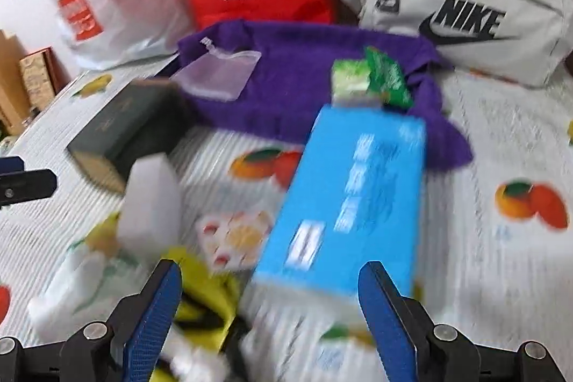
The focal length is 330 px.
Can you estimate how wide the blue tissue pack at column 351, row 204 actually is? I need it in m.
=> 0.083 metres.
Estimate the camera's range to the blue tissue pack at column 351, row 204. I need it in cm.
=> 19.4 centimetres.
